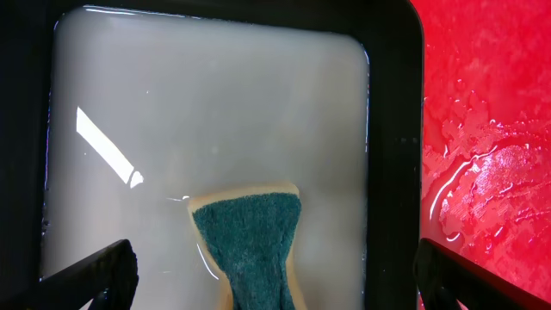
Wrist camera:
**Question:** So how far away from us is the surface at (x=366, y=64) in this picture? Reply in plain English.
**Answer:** The depth of the surface at (x=366, y=64) is 168 millimetres.

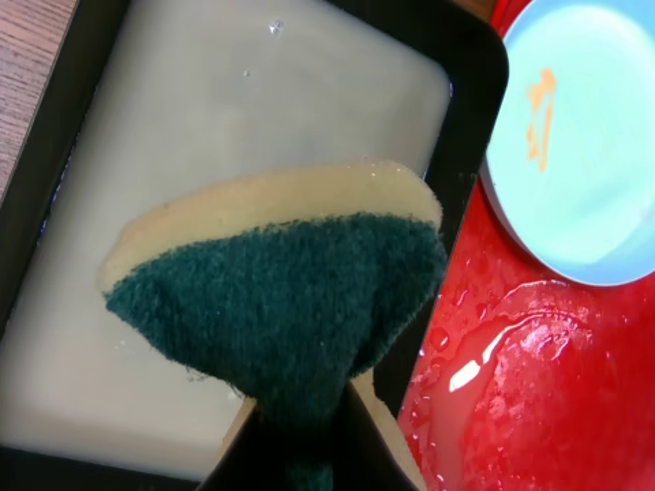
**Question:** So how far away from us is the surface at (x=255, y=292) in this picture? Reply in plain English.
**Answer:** The depth of the surface at (x=255, y=292) is 73 millimetres.

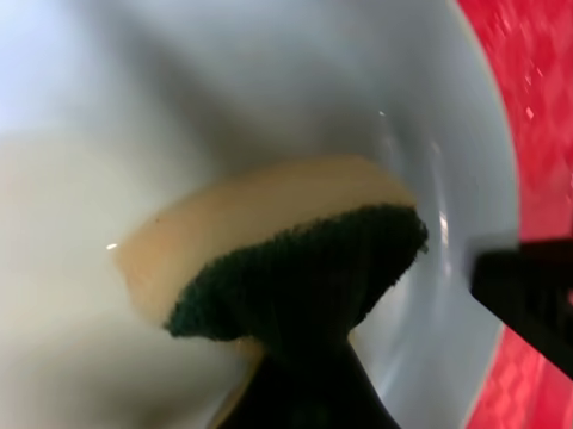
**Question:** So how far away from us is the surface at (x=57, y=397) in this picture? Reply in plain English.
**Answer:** The depth of the surface at (x=57, y=397) is 82 millimetres.

